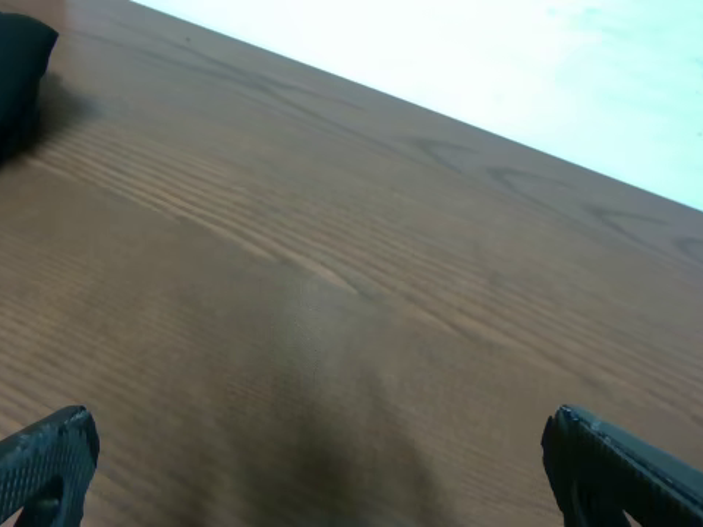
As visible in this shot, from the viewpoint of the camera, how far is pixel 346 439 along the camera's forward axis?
249 millimetres

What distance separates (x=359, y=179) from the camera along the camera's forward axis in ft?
1.429

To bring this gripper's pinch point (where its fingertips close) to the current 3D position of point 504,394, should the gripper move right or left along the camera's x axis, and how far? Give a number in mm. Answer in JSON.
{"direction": "right", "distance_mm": 101}

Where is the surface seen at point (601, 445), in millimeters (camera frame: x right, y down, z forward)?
(41, 30, 80)

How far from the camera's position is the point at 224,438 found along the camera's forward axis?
0.231 metres

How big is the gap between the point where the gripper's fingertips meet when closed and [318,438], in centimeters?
16.1

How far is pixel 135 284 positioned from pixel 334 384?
13.5 centimetres

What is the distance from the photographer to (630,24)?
0.496m

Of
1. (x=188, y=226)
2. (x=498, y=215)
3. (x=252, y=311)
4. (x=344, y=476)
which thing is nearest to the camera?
(x=344, y=476)

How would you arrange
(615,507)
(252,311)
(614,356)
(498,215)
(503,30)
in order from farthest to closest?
(503,30) → (498,215) → (614,356) → (252,311) → (615,507)

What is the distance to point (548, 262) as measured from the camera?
16.52 inches

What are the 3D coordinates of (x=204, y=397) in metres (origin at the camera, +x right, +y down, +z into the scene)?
(-0.077, 0.070, 0.243)

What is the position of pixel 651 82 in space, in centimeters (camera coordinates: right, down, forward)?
(31.9, -19.3, 52.3)

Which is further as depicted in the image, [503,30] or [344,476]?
[503,30]

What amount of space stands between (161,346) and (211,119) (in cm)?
26.1

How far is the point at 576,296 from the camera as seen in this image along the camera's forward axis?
15.56 inches

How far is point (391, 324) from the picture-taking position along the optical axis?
0.317 m

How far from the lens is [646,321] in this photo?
0.396 m

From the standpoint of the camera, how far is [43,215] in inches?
11.82

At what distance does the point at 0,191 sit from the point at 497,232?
15.29 inches

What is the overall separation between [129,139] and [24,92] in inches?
3.41

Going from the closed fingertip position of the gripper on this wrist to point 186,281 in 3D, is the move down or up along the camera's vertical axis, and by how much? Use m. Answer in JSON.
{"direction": "up", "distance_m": 0.022}

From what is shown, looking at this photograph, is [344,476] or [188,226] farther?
[188,226]

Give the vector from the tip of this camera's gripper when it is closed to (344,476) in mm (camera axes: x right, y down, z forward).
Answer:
(3, 71, 139)

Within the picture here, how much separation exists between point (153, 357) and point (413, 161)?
32.8 cm

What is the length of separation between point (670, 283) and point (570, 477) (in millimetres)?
436

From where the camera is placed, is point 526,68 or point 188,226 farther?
point 526,68
